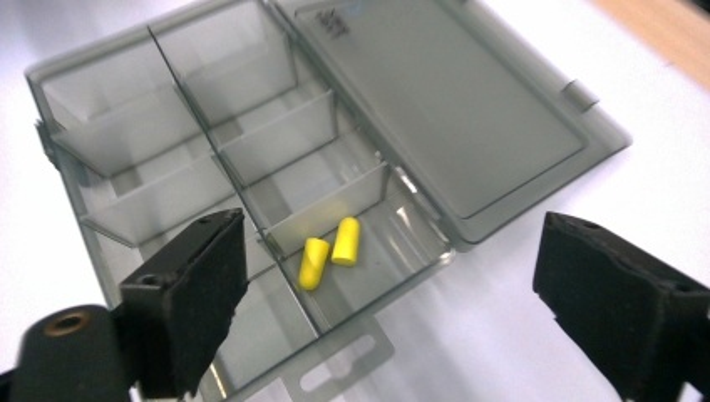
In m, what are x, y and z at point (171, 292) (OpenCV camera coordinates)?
(-0.030, 0.015, 0.060)

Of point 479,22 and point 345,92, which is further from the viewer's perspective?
point 479,22

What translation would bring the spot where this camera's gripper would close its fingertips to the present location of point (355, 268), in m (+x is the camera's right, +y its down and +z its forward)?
(-0.008, 0.028, 0.074)

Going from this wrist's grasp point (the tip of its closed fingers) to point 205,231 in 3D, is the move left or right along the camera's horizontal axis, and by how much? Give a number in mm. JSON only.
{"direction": "left", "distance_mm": 42}

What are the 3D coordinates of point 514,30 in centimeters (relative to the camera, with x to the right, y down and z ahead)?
(11.5, -12.2, 25.9)

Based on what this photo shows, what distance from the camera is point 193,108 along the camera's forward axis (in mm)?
193

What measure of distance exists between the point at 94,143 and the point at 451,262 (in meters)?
0.194

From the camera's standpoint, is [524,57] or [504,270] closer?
[504,270]

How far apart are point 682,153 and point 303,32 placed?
241mm

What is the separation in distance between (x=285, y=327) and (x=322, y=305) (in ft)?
0.066

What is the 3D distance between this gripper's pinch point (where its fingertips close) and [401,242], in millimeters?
83

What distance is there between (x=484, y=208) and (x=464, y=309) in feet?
0.168

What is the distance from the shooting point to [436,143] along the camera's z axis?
0.675 feet

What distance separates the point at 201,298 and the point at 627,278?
8.2 centimetres

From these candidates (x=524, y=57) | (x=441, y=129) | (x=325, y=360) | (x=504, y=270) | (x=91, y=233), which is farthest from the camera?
(x=524, y=57)

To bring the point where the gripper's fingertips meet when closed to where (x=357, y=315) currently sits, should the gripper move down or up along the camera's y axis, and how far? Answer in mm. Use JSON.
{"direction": "down", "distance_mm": 38}

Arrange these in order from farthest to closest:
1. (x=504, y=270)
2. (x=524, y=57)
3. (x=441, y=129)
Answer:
(x=524, y=57)
(x=441, y=129)
(x=504, y=270)

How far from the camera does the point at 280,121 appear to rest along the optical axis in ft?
0.580

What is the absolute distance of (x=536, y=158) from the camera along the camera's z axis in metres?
0.206

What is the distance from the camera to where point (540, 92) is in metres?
0.229

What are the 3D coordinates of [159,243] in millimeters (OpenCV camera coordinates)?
(-103, 23, 193)

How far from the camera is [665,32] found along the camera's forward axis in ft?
0.950

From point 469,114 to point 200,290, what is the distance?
0.190m

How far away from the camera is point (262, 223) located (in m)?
0.196

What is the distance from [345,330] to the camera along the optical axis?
0.464 feet

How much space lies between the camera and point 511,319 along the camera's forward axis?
17.9 centimetres
